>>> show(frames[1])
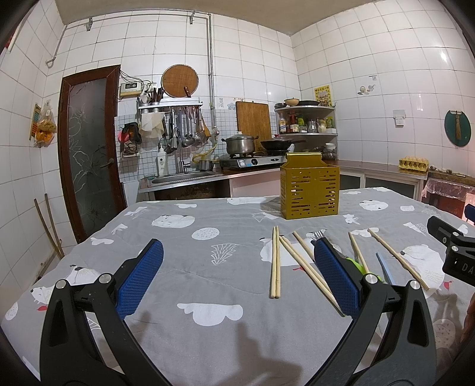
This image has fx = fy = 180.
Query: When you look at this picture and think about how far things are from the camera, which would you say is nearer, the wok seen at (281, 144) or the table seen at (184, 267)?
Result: the table
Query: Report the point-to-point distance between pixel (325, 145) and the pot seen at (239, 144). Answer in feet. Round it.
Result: 4 feet
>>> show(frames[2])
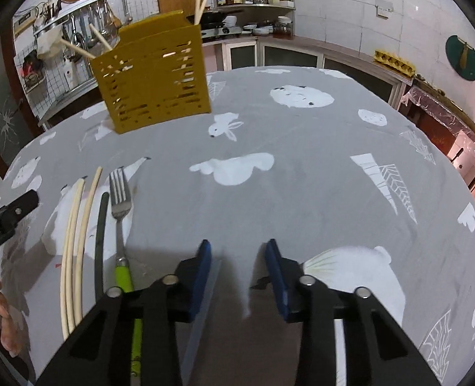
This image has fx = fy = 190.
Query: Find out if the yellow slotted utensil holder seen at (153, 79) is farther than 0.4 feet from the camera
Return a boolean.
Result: true
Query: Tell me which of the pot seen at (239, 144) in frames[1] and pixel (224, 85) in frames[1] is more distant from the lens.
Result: pixel (224, 85) in frames[1]
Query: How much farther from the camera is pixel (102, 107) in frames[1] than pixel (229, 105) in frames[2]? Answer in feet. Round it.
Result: 3 feet
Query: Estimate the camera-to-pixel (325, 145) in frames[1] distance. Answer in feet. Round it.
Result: 7 feet
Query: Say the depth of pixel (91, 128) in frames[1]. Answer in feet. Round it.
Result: 4 feet
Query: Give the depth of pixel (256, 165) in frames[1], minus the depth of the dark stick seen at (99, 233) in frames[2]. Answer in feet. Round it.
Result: 4 feet
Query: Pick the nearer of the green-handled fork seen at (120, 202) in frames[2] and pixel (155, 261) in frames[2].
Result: pixel (155, 261) in frames[2]
